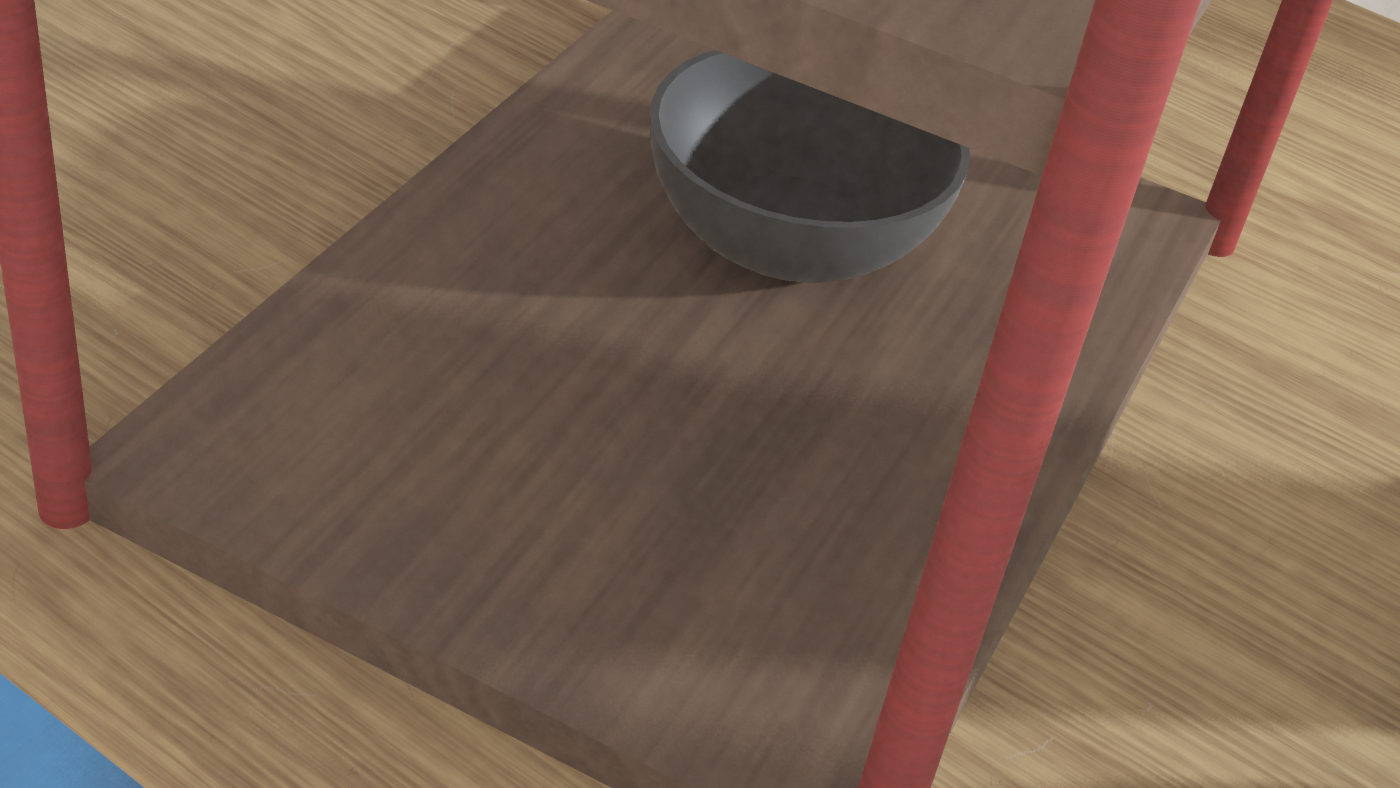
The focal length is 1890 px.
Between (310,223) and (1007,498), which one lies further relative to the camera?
(310,223)

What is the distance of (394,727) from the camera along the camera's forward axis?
49.8 cm

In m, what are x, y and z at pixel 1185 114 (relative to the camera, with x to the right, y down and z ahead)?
(0.200, -0.115, 0.777)

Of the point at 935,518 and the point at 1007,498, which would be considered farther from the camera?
the point at 935,518

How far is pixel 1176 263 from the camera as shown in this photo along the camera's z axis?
671 millimetres

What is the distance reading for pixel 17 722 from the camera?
1.220 meters

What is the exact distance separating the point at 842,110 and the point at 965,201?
0.185 feet

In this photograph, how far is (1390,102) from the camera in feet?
2.643

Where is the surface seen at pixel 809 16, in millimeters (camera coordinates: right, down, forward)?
(19, -66, 332)

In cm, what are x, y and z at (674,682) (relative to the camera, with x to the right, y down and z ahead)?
(-0.7, 7.6, 50.1)

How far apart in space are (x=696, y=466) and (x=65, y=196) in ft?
0.812

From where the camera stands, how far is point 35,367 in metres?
0.494

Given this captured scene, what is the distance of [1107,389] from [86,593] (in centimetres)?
32.1

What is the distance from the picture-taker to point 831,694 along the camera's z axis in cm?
50.5

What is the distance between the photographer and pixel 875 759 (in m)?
0.427

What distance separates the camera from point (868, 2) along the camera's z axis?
33.4 cm

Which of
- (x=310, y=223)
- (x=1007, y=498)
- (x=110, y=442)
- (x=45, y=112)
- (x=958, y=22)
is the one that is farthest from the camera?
(x=310, y=223)

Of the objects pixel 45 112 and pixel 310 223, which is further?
pixel 310 223

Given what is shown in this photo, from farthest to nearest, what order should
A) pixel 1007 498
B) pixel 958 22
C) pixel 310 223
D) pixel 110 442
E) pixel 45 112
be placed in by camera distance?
pixel 310 223
pixel 110 442
pixel 45 112
pixel 1007 498
pixel 958 22

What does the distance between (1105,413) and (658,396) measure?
144mm

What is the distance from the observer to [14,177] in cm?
45.4

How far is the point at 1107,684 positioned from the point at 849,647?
80 millimetres

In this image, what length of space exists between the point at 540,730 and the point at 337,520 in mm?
87
